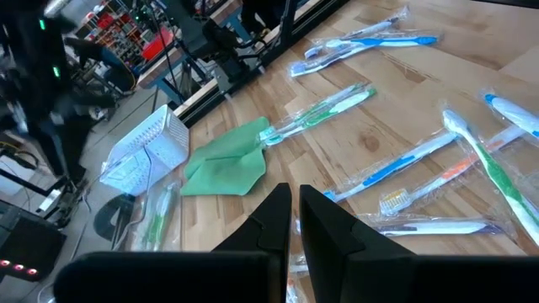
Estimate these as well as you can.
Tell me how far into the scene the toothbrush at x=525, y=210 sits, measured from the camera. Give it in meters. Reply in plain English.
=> The distance between the lens and the toothbrush at x=525, y=210 is 0.206 meters.
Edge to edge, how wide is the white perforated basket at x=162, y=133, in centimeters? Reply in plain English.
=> The width across the white perforated basket at x=162, y=133 works out to 20.8 centimeters.
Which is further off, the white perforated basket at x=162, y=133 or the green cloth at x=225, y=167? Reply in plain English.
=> For the white perforated basket at x=162, y=133 versus the green cloth at x=225, y=167, the deeper object is the white perforated basket.
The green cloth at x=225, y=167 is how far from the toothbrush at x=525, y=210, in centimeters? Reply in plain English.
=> Straight-line distance, the toothbrush at x=525, y=210 to the green cloth at x=225, y=167: 37.5 centimeters.
